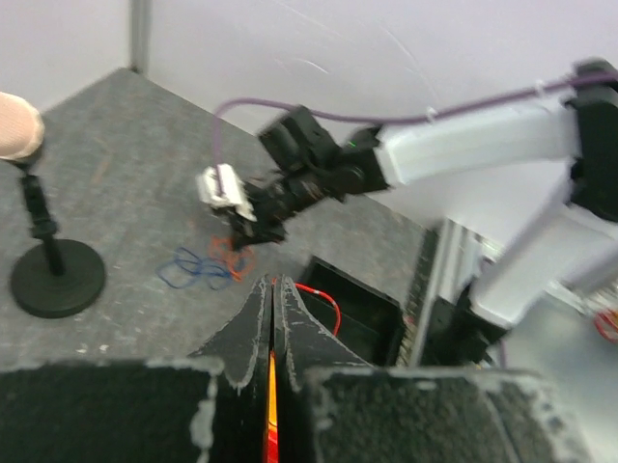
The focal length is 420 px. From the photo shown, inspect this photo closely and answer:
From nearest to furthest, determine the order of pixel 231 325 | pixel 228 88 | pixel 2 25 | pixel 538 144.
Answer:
1. pixel 231 325
2. pixel 538 144
3. pixel 2 25
4. pixel 228 88

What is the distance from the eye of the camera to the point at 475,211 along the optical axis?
843mm

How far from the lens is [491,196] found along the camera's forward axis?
2.653 ft

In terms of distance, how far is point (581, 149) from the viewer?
0.364m

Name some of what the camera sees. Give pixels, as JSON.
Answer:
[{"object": "thin red cable", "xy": [332, 302]}]

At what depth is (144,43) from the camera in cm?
83.5

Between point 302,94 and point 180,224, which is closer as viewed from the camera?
point 180,224

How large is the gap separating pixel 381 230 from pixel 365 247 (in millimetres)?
64

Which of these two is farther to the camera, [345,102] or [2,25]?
[345,102]

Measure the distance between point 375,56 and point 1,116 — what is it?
0.580 m

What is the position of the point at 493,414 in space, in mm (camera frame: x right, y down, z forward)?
(14, 14, 32)

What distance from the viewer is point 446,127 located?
41.9cm

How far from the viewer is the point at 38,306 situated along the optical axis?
19.05 inches

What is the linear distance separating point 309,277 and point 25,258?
37.7 centimetres

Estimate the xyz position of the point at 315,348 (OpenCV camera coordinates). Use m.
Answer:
(0.001, 0.024, 0.084)

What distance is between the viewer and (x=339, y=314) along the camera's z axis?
24.95 inches

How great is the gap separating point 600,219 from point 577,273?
529mm

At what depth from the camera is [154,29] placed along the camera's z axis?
0.814 m
